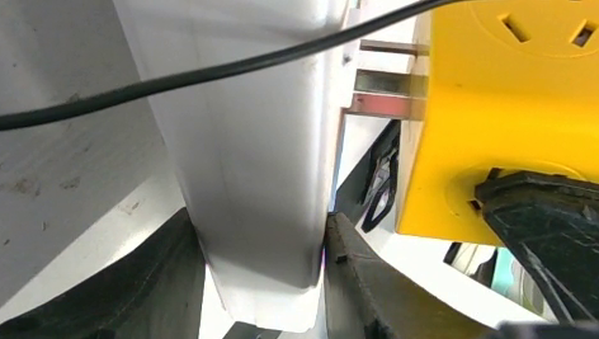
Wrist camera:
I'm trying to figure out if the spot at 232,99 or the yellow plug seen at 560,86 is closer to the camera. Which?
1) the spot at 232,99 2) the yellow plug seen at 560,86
1
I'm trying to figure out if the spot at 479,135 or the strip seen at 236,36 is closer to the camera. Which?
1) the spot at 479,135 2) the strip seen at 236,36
2
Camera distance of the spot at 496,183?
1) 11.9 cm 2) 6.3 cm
1
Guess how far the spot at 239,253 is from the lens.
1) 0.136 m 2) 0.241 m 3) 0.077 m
1
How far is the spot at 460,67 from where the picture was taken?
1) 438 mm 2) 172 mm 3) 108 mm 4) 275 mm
3
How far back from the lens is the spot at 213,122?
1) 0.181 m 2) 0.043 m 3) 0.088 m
3
